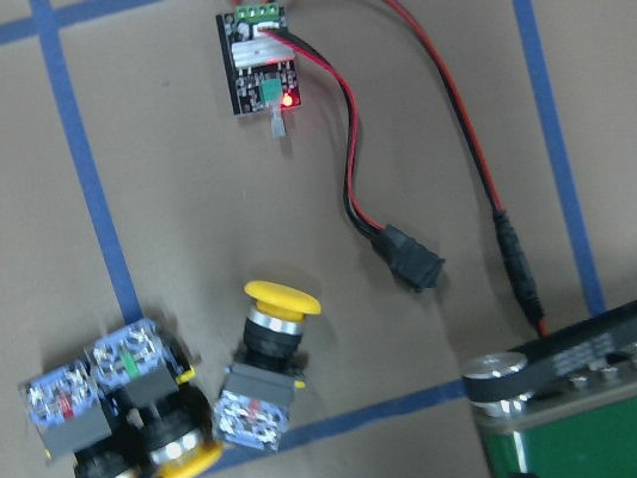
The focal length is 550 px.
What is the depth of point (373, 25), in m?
0.29
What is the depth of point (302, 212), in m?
0.29
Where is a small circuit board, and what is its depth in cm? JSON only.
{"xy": [258, 62], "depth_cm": 27.4}
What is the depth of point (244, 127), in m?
0.29
